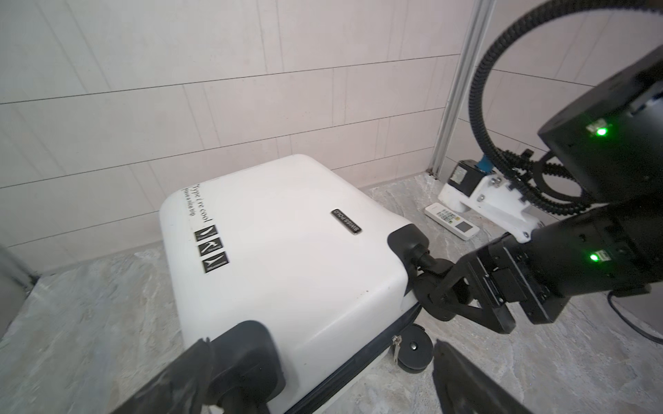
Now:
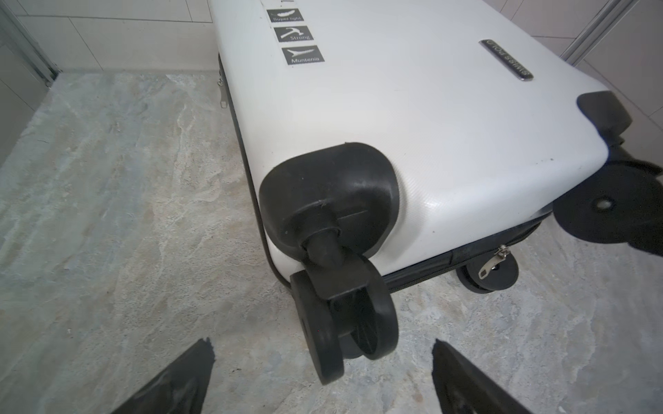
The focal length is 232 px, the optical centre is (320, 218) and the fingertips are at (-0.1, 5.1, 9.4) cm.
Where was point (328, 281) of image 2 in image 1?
out of view
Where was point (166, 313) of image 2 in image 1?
out of view
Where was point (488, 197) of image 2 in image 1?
[333, 329]
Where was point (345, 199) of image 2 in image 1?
[240, 363]
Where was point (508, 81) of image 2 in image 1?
[345, 239]
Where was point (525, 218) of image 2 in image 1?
[397, 315]
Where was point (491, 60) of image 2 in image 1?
[336, 225]
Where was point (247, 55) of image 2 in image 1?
[181, 270]
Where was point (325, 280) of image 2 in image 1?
out of view
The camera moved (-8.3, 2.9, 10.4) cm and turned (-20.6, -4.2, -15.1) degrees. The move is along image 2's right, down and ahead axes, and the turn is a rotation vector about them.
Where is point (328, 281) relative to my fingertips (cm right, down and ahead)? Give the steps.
Same point in image 1: out of view, so can't triangulate
Depth by eye ≈ 11.1 cm
Right of the camera ≈ 0.4 cm
Down from the camera ≈ 2.8 cm
From the fingertips = (right, down, depth) - fingertips = (0.4, 2.8, 11.1) - (-0.1, 5.1, 9.4) = (0.5, -2.3, 1.7) cm
Is that point where the fingertips would close? no
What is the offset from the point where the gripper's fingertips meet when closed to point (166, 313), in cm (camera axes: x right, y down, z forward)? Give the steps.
Same point in image 1: out of view, so can't triangulate
Depth by eye ≈ 27.5 cm
Right of the camera ≈ -18.2 cm
Down from the camera ≈ 10.4 cm
From the fingertips = (right, down, depth) - fingertips = (-18.2, 10.4, 27.5) - (-0.1, 5.1, 9.4) = (-18.1, 5.3, 18.1) cm
Is that point where the fingertips would close? no
